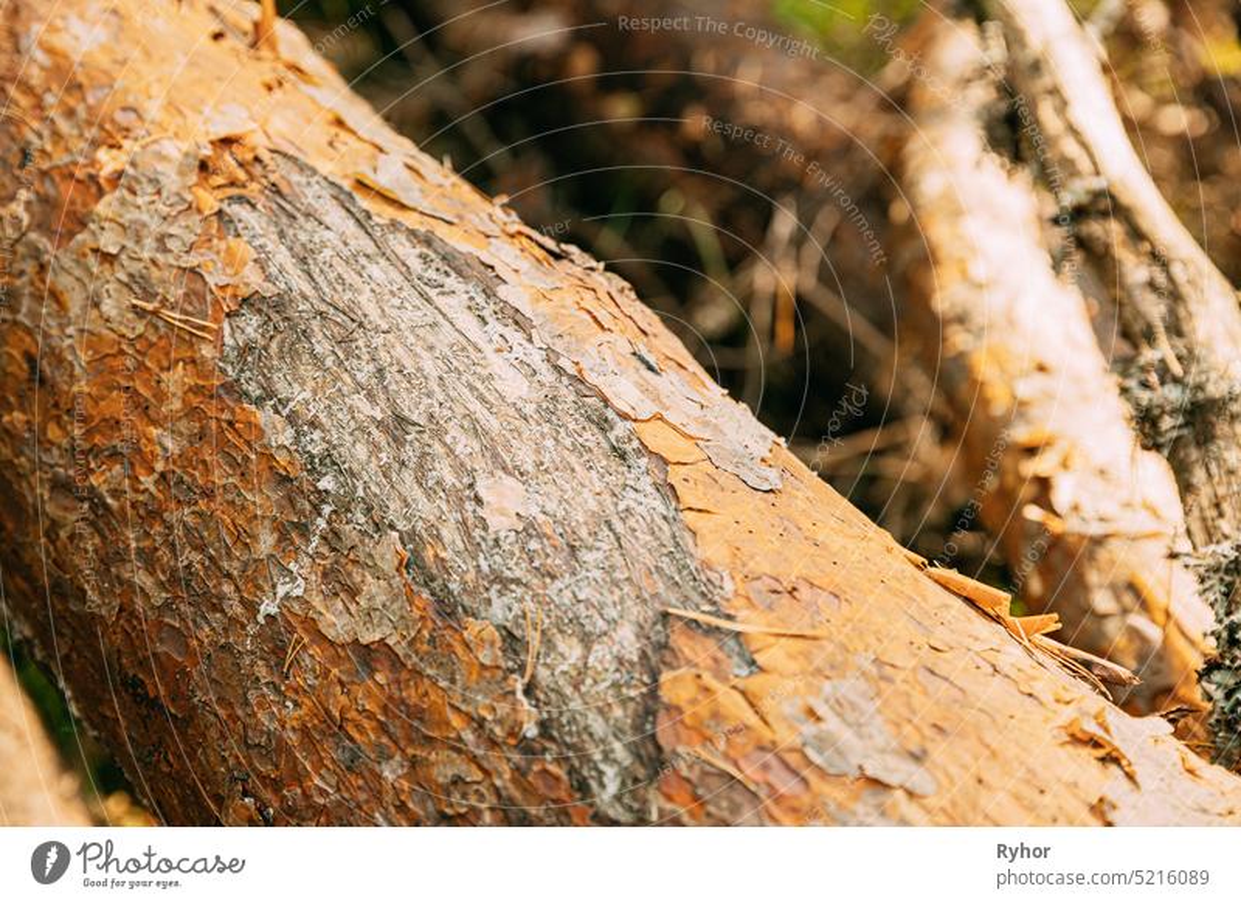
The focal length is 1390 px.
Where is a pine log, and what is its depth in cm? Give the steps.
Location: (1041, 393)
Opposite edges: (920, 48), (1158, 709)
Size in pixels = sqrt((1158 - 920)^2 + (709 - 48)^2) = 703 px
Real size ≈ 42.0 cm
Depth = focal length * real size / size in pixels = 1390 * 42.0 / 703 = 83.0 cm
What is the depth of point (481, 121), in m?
1.06
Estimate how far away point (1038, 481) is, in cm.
81.1
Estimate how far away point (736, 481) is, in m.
0.66
